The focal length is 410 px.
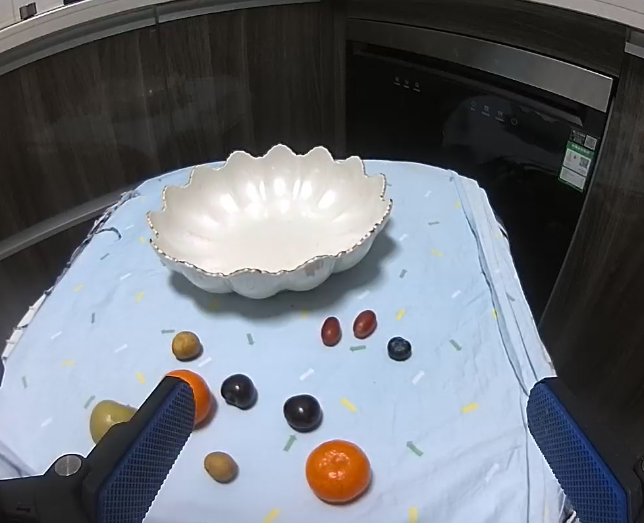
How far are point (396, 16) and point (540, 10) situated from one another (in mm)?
303

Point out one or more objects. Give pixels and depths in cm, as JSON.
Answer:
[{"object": "white scalloped bowl", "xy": [264, 284], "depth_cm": 37.4}, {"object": "blueberry", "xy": [399, 348], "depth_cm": 34.9}, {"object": "light blue cloth", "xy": [442, 305], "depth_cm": 39.8}]

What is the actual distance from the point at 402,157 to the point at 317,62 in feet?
0.96

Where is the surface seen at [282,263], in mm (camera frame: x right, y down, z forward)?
(-45, 3, 464)

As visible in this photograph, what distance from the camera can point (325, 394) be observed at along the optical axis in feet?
1.08

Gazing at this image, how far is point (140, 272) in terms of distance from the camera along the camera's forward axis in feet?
1.54

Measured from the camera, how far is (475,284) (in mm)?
420

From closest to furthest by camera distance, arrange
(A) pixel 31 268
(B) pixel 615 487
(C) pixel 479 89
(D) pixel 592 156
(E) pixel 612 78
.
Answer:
(B) pixel 615 487
(E) pixel 612 78
(D) pixel 592 156
(C) pixel 479 89
(A) pixel 31 268

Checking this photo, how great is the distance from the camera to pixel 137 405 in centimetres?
32.3

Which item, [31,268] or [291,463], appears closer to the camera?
[291,463]

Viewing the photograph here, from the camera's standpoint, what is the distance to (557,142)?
0.49 meters

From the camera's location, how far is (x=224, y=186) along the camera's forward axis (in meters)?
0.55

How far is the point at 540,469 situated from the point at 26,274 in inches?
36.00

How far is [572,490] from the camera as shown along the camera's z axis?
0.232ft

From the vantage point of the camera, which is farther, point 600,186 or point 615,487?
point 600,186

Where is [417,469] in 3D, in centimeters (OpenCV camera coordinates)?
(6.7, 15.3, 26.6)

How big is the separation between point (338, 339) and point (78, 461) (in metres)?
0.31

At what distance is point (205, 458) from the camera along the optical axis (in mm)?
269
